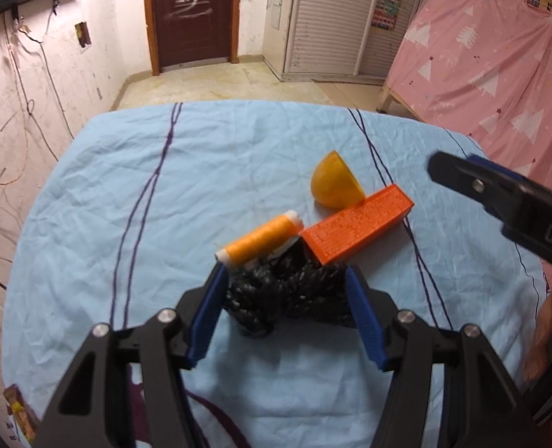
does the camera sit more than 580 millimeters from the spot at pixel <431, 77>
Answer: Yes.
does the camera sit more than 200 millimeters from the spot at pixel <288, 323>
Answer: No.
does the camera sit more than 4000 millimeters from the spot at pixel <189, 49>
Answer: No.
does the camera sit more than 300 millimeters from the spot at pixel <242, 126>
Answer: No.
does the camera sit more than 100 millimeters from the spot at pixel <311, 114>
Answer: Yes.
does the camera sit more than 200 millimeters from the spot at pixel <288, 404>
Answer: No.
